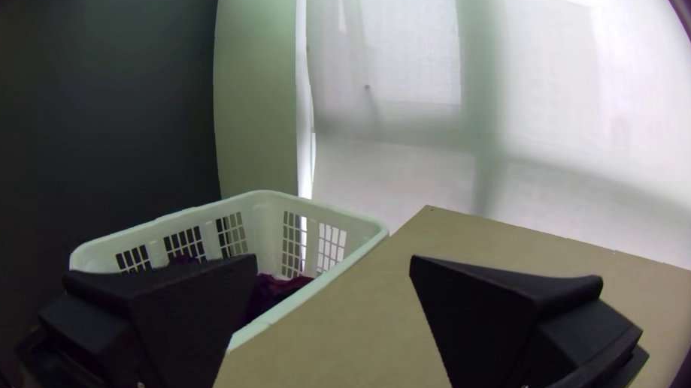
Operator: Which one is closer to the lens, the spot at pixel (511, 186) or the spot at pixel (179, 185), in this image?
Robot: spot at pixel (511, 186)
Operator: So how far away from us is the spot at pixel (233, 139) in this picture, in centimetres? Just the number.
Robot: 101.0
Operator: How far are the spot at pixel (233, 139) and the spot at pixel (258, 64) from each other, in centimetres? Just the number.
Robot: 34.1
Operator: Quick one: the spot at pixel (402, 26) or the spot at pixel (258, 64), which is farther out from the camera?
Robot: spot at pixel (258, 64)
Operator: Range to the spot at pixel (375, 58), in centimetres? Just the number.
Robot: 61.0
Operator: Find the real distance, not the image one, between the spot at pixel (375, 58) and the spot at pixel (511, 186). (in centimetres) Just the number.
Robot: 46.4
